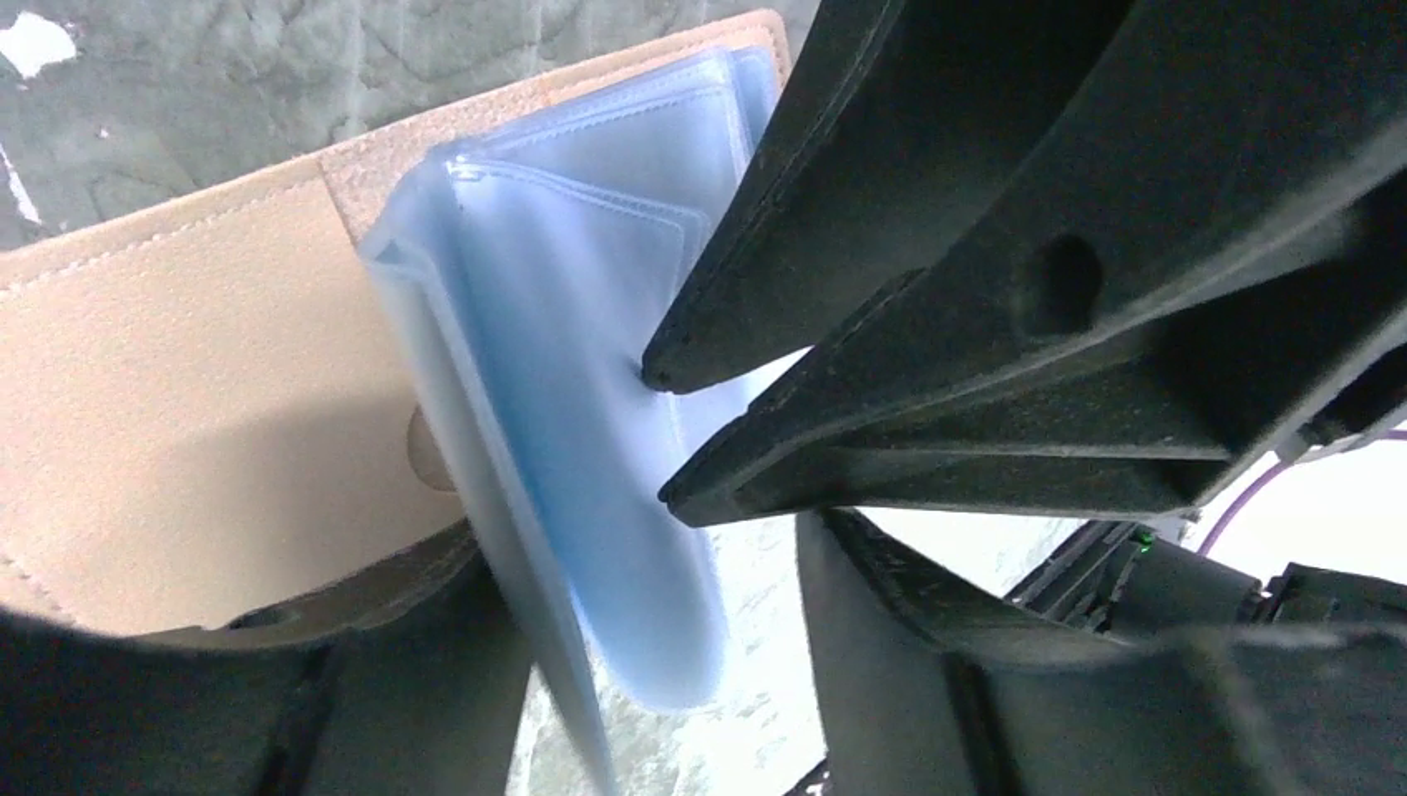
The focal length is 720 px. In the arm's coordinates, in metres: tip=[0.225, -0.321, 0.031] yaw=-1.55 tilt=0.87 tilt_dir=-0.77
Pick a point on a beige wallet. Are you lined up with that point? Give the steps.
Beige wallet: at (221, 476)
Spot straight below the gripper: (618, 457)
Gap right in the image: about -0.075 m
Gap up in the image: about 0.016 m (as if seen from straight overhead; perspective puts the point's pixel below the landing spot)
Image right, in the arm's axes = (cos(yaw), sin(yaw)) = (cos(-1.55), sin(-1.55)) = (0.021, -1.000)
Image up, in the arm's axes = (-sin(yaw), cos(yaw)) = (1.000, 0.021)
Move = gap right * image right + gap up * image up = -0.075 * (0.021, -1.000) + 0.016 * (1.000, 0.021) = (0.014, 0.075) m
Goal = tip + move = (0.225, -0.321) + (0.014, 0.075) = (0.239, -0.246) m
Length of the move = sqrt(0.014^2 + 0.075^2) = 0.076 m
Lined up (within 0.02 m)? 0.076 >= 0.02, so no
